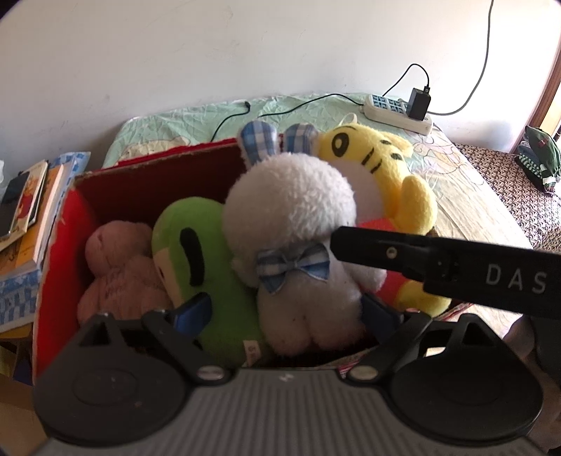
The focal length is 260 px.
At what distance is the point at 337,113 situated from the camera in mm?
537

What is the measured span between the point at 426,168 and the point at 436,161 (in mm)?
53

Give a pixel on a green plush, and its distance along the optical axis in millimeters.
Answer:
[196, 253], 141 millimeters

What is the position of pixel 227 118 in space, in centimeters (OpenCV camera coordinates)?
(-12.3, -23.1, 47.6)

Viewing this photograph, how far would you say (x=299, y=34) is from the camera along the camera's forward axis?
45.9cm

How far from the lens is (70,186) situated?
0.570 feet

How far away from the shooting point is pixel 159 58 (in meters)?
0.414

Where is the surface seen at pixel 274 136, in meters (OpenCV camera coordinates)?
(-0.011, -0.074, 0.189)

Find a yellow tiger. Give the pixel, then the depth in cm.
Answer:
(382, 165), 16.6 cm

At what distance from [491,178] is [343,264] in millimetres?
890

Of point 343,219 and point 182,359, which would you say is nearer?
point 182,359

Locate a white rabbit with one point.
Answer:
(291, 210)

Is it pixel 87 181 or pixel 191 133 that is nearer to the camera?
pixel 87 181

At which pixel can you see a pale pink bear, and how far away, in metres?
[116,270], 0.177 metres

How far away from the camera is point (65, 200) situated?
0.537 feet

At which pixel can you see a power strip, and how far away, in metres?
(396, 112), 0.512 metres

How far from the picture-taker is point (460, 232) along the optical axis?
353 mm

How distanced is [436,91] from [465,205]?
1.656 feet

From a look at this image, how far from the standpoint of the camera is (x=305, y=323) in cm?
14.9

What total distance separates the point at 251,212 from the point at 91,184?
0.590ft

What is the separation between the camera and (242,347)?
0.154 metres

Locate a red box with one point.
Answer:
(56, 267)

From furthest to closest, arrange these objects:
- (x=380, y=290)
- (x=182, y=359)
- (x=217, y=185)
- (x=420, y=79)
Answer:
(x=420, y=79)
(x=217, y=185)
(x=380, y=290)
(x=182, y=359)
